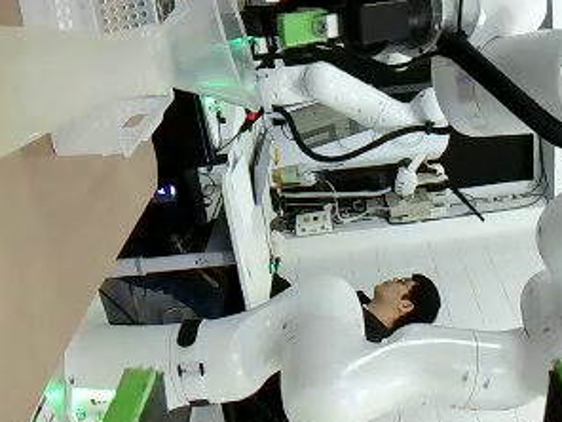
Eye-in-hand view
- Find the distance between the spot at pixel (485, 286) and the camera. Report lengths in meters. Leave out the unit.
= 4.165
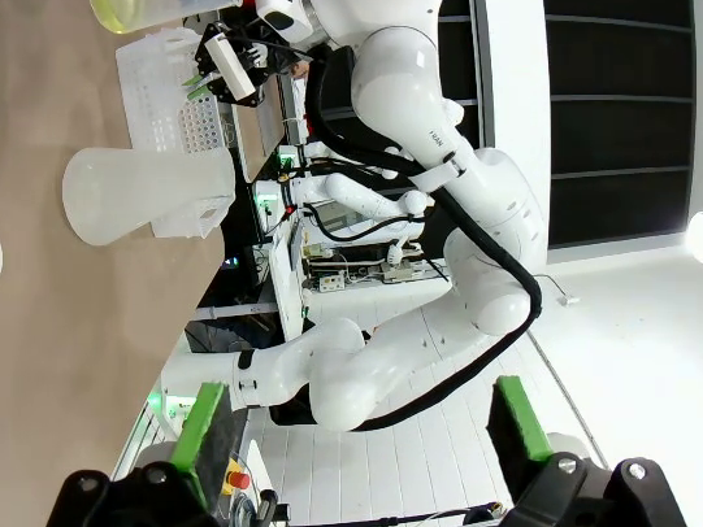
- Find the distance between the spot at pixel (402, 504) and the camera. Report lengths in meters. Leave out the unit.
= 2.600
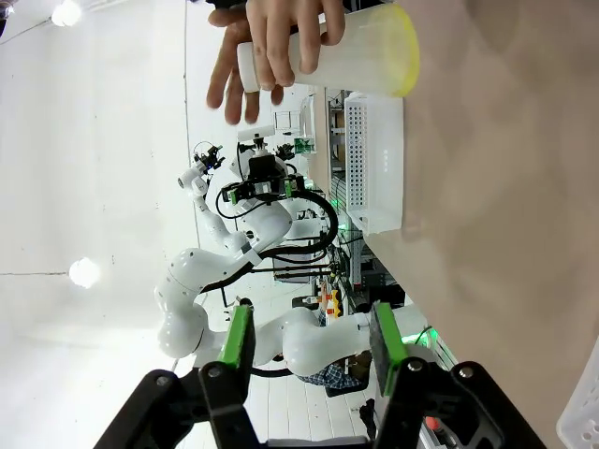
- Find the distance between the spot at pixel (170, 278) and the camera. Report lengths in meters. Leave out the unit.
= 0.802
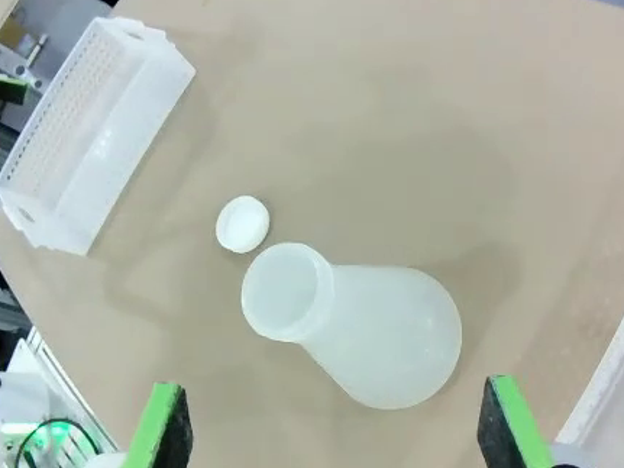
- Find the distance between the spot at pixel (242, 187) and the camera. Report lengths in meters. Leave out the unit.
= 0.512
